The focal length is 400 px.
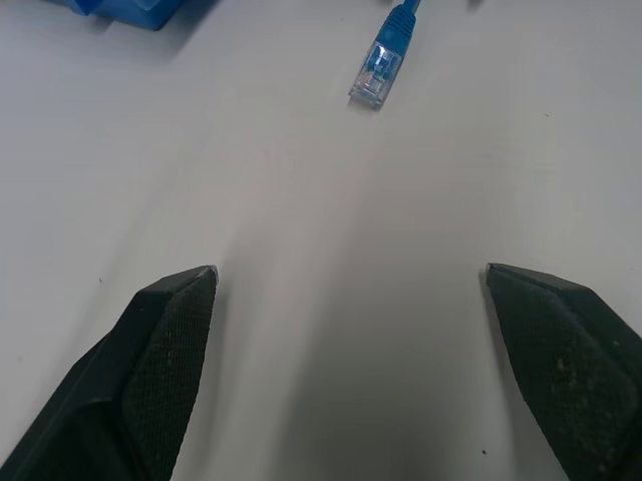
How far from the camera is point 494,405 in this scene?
90mm

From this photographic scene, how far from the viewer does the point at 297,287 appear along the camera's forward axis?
0.355 ft

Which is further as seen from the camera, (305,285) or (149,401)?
(305,285)

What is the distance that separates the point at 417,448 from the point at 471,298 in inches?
1.54

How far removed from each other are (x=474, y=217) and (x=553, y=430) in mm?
57

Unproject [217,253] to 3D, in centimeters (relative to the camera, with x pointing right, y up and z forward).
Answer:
(-3.1, -0.3, 11.7)

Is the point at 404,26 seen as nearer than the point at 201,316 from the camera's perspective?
No

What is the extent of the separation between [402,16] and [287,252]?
0.311 ft

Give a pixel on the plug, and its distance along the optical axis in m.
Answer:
[381, 68], 0.134 m

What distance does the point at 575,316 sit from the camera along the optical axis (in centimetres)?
6.7

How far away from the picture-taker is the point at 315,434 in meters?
0.090

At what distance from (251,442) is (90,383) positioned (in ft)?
0.150

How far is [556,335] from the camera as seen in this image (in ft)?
0.229

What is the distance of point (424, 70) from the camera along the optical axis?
13.7cm

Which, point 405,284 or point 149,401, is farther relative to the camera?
point 405,284

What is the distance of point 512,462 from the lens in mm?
85

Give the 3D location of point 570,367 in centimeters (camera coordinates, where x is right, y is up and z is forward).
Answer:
(4.3, -2.1, 6.7)

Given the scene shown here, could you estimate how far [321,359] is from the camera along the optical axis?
0.322ft
